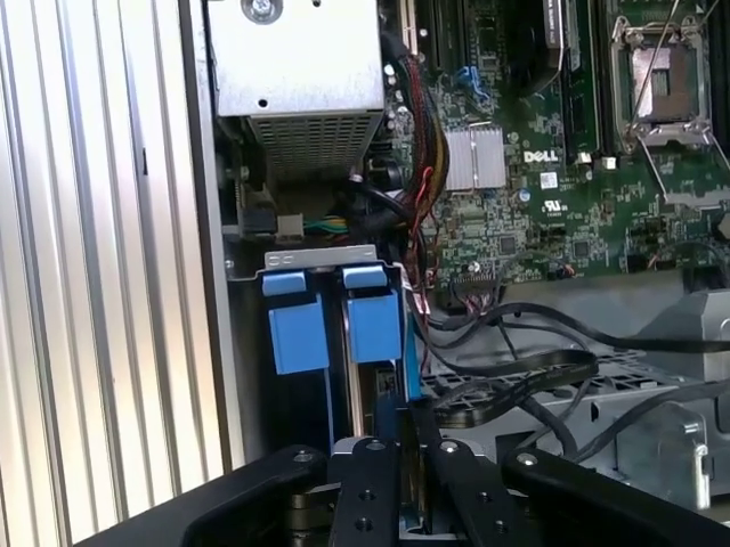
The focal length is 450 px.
### Along the viewing direction, how far away is the green motherboard near (x=549, y=195), in cm?
33.3 cm.

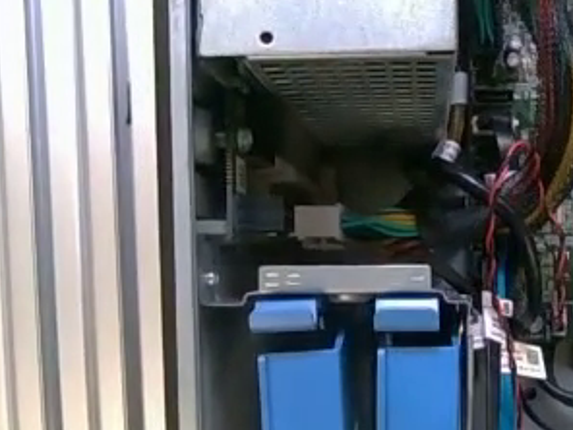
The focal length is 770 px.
### Along the viewing direction, how far away is the disk near (x=415, y=399), in cm?
18.9 cm.

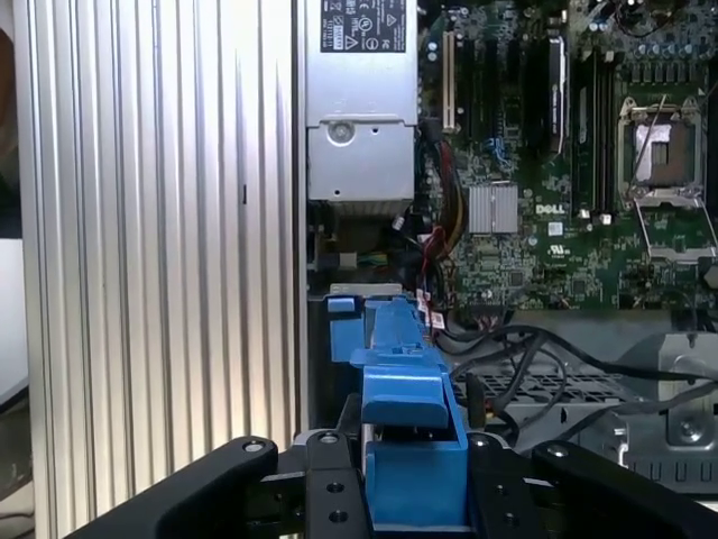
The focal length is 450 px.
### Along the viewing direction, how far away is the blue caddy near (x=410, y=393), in cm?
10.3 cm.

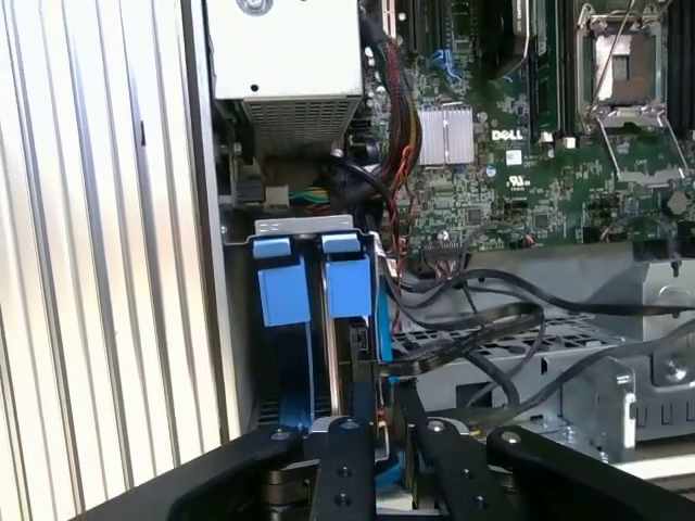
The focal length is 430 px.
### Along the viewing direction, how far away is the spot at pixel (x=204, y=380), in cm?
35.1 cm.

